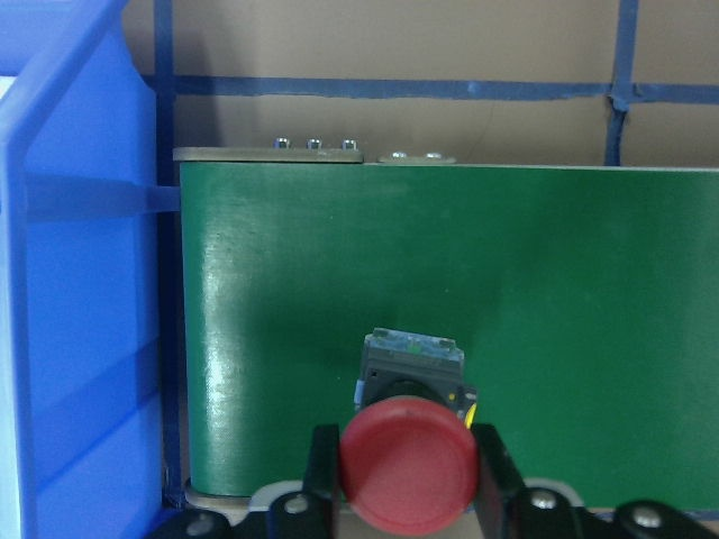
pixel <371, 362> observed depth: 6.8 inches
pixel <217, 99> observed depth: 11.1 inches
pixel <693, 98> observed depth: 10.9 inches
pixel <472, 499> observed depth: 5.5 inches
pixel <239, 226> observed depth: 8.6 inches
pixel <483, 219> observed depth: 8.4 inches
